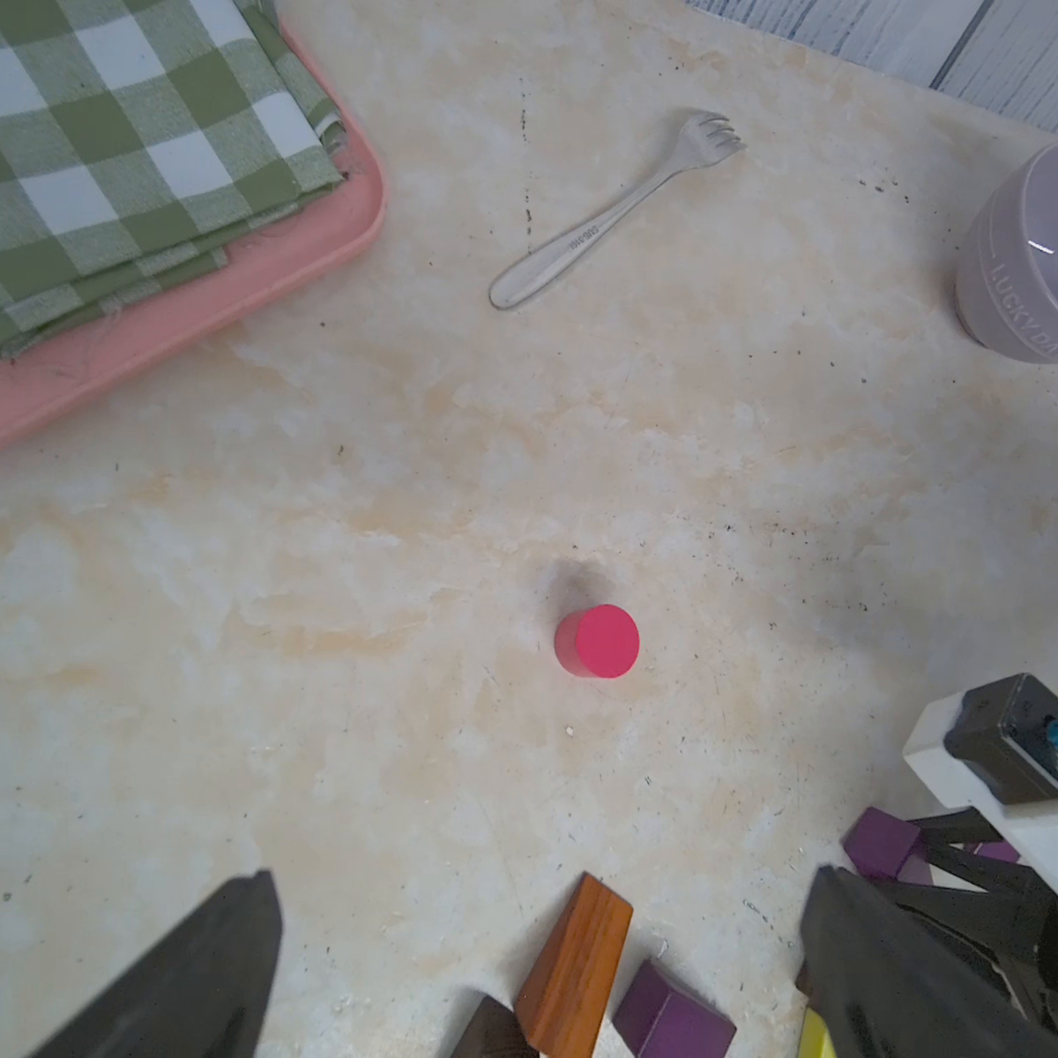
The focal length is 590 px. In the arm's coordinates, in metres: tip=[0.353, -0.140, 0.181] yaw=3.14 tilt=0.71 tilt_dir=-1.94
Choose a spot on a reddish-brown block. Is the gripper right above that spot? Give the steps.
Reddish-brown block: at (567, 989)
Spot straight below the gripper: (410, 759)
Gap right in the image ≈ 0.064 m
Gap up in the image ≈ -0.086 m
Image right, in the arm's axes = (cos(yaw), sin(yaw)) = (cos(3.14), sin(3.14)) = (-1.000, 0.002)
Image up, in the arm's axes = (-sin(yaw), cos(yaw)) = (-0.002, -1.000)
Move = gap right * image right + gap up * image up = 0.064 * (-1.000, 0.002) + (-0.086) * (-0.002, -1.000) = (-0.064, 0.086) m
Target = tip + move = (0.353, -0.140) + (-0.064, 0.086) = (0.289, -0.054) m
Length of the move = sqrt((-0.064)^2 + 0.086^2) = 0.107 m
Lined up (within 0.02 m)? 0.107 >= 0.02, so no
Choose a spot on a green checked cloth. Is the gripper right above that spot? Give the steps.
Green checked cloth: at (55, 145)
Spot straight below the gripper: (410, 759)
Gap right in the image ≈ -0.149 m
Gap up in the image ≈ 0.229 m
Image right, in the arm's axes = (cos(yaw), sin(yaw)) = (cos(3.14), sin(3.14)) = (-1.000, 0.002)
Image up, in the arm's axes = (-sin(yaw), cos(yaw)) = (-0.002, -1.000)
Move = gap right * image right + gap up * image up = -0.149 * (-1.000, 0.002) + 0.229 * (-0.002, -1.000) = (0.149, -0.229) m
Target = tip + move = (0.353, -0.140) + (0.149, -0.229) = (0.502, -0.369) m
Length of the move = sqrt(0.149^2 + (-0.229)^2) = 0.273 m
Lined up (within 0.02 m)? 0.273 >= 0.02, so no
